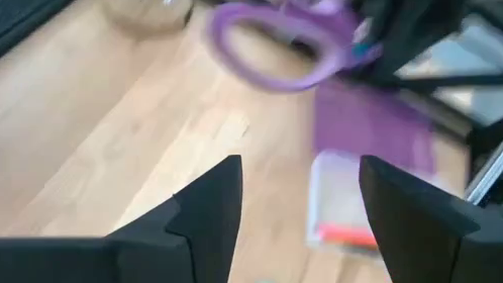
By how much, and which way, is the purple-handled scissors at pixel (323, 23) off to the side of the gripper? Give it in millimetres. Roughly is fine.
right: 17mm
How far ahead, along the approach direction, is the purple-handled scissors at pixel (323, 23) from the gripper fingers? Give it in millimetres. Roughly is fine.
around 91mm
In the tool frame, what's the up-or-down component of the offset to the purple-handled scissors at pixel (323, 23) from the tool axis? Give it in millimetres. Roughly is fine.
up: 41mm
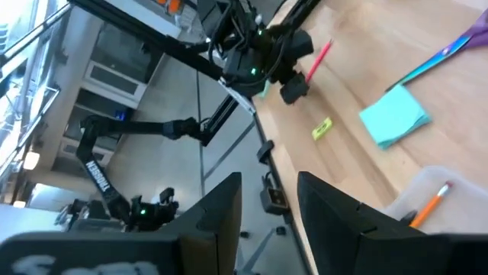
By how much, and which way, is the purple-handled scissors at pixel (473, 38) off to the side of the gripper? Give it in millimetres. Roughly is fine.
right: 293mm
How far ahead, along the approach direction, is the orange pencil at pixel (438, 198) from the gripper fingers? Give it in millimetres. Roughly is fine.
around 158mm
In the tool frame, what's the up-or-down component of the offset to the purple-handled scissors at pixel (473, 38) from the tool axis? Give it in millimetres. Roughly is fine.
up: 67mm
